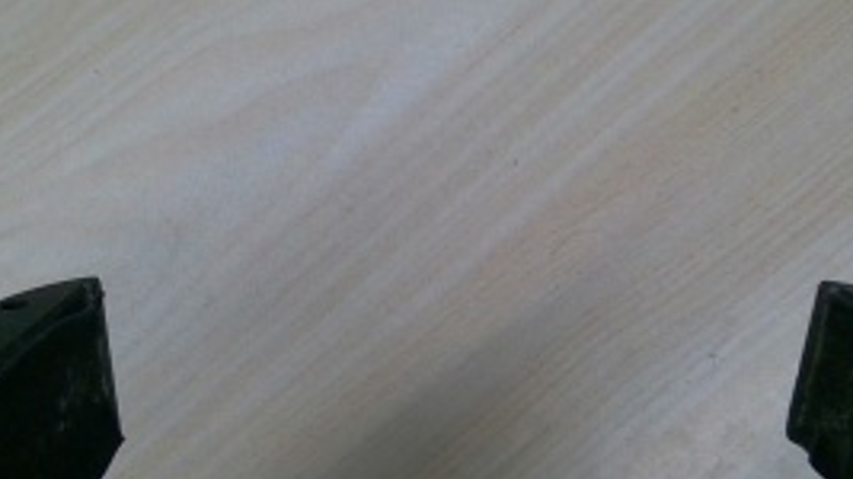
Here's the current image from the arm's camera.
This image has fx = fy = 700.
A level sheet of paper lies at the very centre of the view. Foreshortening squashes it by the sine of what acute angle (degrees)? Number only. 75
